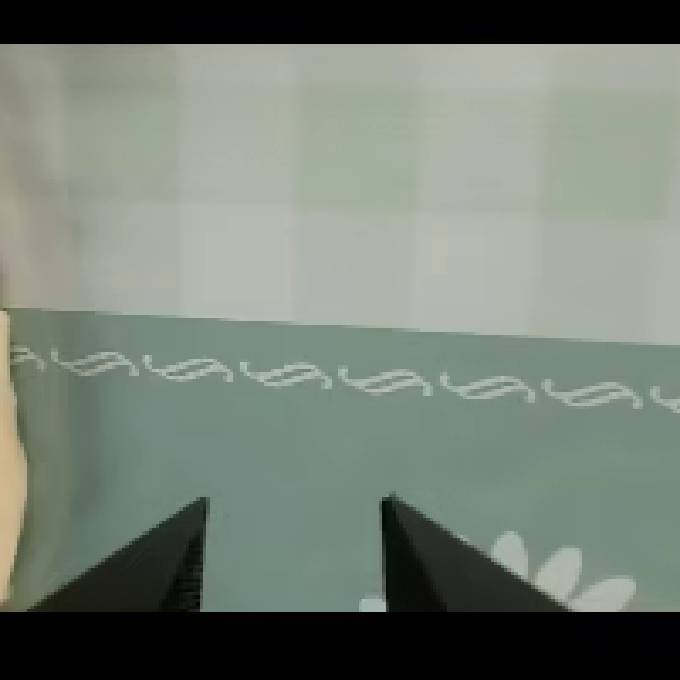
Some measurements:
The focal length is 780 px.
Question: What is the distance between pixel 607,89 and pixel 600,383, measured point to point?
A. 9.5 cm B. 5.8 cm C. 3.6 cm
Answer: A. 9.5 cm

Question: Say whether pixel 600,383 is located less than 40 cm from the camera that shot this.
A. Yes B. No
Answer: A. Yes

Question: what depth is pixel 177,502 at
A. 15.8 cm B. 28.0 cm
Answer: B. 28.0 cm

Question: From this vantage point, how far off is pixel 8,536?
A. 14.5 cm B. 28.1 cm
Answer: B. 28.1 cm

